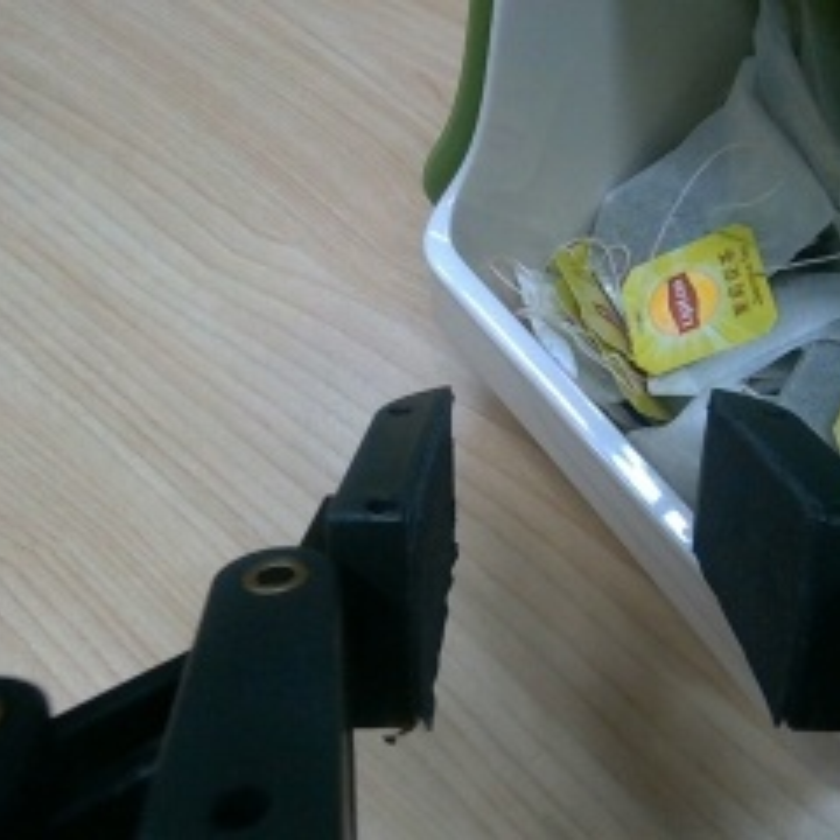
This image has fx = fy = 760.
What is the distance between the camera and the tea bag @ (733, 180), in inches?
I'd estimate 6.5 inches.
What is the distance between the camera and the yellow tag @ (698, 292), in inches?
I'd estimate 6.3 inches.
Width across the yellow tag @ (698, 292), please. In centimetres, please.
About 3.0 centimetres, judging by the image.
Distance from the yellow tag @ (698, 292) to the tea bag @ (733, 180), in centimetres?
roughly 2.7 centimetres
